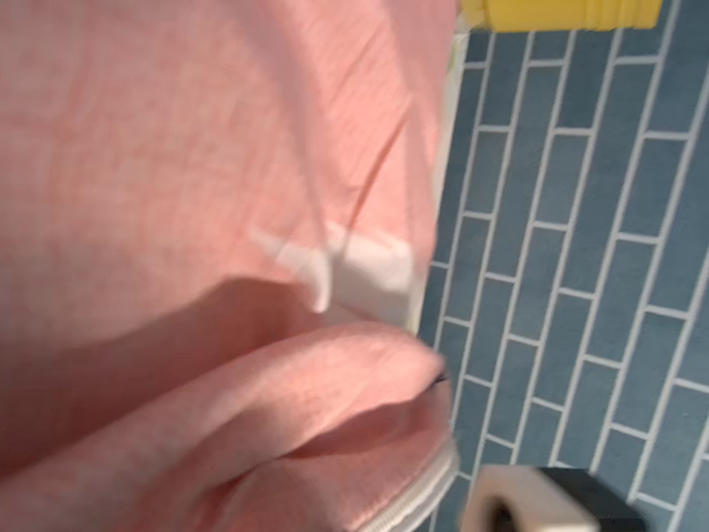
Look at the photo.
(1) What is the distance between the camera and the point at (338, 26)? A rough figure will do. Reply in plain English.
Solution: Close to 86 millimetres.
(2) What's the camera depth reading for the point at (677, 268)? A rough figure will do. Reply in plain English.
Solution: It's roughly 437 millimetres from the lens.
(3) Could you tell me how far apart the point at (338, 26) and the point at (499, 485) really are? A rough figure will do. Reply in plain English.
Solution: Just about 128 millimetres.
